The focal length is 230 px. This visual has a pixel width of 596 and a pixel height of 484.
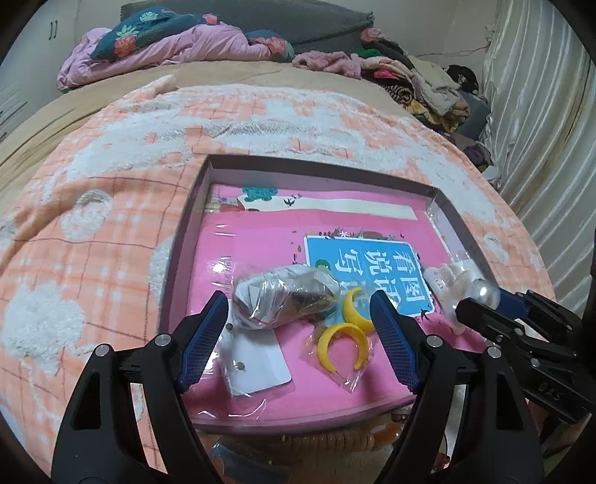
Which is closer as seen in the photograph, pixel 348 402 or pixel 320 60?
pixel 348 402

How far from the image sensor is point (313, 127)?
0.398m

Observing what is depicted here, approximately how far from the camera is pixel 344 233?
8.70 inches

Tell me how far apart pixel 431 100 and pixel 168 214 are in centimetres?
175.8

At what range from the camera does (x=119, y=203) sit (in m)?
0.185

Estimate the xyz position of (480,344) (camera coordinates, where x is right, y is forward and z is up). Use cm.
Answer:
(19.7, 16.7, -11.5)

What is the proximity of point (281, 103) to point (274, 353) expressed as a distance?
0.514m

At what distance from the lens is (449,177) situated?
16.56 inches

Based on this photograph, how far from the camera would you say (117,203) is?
18.3 centimetres

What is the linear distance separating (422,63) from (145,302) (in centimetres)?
214.7

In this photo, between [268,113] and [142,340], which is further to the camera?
[268,113]

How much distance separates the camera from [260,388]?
11.5 centimetres

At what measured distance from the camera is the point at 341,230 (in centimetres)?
22.3

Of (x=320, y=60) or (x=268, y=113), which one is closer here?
(x=268, y=113)

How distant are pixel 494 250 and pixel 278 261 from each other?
356 millimetres

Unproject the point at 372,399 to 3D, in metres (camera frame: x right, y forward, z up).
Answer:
(0.053, 0.126, -0.115)

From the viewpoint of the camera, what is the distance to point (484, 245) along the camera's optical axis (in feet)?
0.906

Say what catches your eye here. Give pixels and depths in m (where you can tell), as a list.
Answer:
- curtain (539, 130)
- shallow open box (186, 227): 0.156 m
- coiled bracelet (335, 440)
- pearly shell-shaped hair clip (482, 293): 0.128 m
